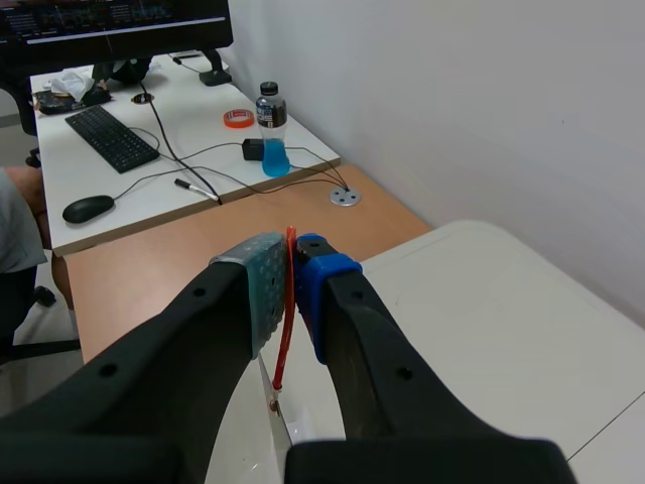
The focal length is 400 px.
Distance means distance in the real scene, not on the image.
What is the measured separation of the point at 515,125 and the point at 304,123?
2.306 ft

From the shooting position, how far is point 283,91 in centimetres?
121.9

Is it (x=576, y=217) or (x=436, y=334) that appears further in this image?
(x=576, y=217)

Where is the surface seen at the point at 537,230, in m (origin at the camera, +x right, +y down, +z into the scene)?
(0.338, -0.015, 0.631)

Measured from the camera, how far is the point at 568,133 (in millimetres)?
531

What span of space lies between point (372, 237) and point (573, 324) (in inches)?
18.10

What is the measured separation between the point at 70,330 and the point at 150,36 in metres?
1.096

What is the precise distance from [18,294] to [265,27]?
103.2 cm

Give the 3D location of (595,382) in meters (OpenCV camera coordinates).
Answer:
(0.255, 0.137, 0.371)

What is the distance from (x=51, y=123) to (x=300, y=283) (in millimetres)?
1380

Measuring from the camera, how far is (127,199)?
90.5cm

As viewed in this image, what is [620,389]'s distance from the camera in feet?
1.197

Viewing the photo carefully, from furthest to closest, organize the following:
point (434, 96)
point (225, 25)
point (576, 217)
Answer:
point (225, 25), point (434, 96), point (576, 217)

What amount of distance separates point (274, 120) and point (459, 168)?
41.7 centimetres

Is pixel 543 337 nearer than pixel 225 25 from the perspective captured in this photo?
Yes

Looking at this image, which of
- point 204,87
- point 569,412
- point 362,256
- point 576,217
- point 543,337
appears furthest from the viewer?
point 204,87

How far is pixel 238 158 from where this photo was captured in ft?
3.384

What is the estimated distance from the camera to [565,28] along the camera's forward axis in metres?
0.486

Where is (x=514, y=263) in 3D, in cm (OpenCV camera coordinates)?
(22.9, 3.0, 48.3)

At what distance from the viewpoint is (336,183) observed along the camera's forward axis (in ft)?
3.215

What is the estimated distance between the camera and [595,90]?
0.484 meters

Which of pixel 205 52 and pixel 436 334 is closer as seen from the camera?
pixel 436 334

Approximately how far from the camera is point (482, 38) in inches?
23.15
